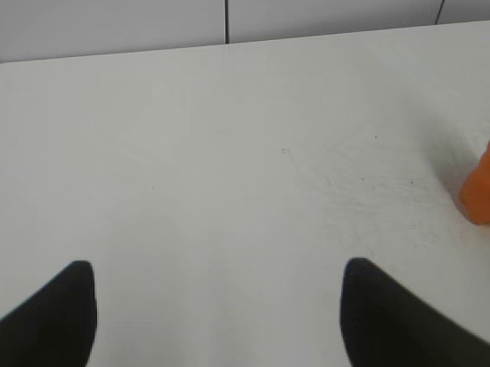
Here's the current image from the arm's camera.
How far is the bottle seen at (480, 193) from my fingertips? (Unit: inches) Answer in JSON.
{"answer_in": 14.7}
